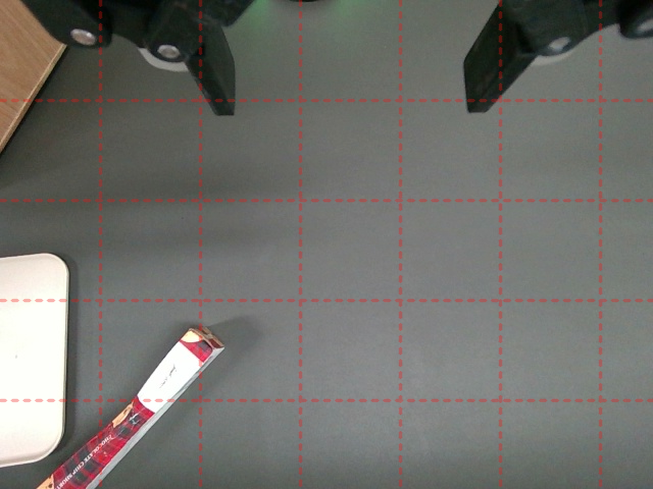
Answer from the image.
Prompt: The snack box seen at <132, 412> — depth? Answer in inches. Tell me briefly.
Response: It's roughly 18.1 in from the lens.

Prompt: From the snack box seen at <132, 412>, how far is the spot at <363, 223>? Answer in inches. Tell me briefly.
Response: About 15.0 in.

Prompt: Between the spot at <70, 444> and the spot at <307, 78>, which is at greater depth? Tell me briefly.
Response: The spot at <307, 78> is further.

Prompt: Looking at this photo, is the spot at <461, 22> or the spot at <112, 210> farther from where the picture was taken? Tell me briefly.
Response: The spot at <461, 22>, I'd say.

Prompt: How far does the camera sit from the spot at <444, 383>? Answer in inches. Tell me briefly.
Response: 20.6 in.

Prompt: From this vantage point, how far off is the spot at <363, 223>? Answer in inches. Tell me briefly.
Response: Close to 22.8 in.

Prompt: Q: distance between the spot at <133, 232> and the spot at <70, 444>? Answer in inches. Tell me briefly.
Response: About 11.2 in, straight-line.

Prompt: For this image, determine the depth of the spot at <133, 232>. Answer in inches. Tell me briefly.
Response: The camera is 22.6 in from the spot at <133, 232>.

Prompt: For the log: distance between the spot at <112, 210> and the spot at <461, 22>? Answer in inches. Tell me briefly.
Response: Close to 25.8 in.

